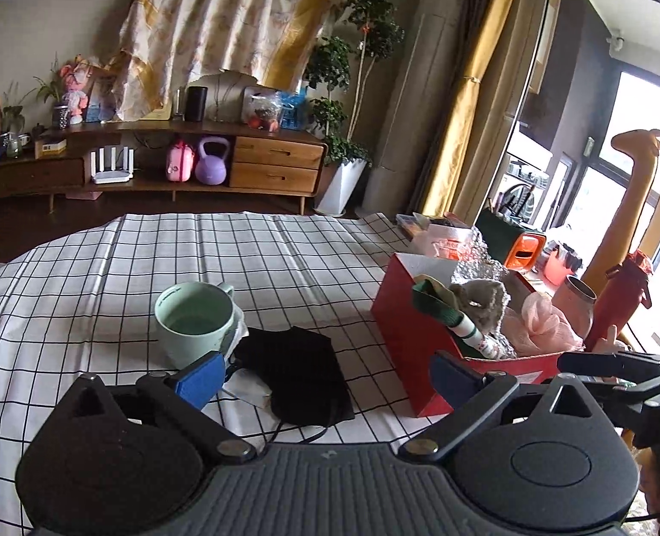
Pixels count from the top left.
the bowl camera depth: not visible
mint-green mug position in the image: (194, 319)
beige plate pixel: not in view
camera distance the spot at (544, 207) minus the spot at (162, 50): 114 centimetres
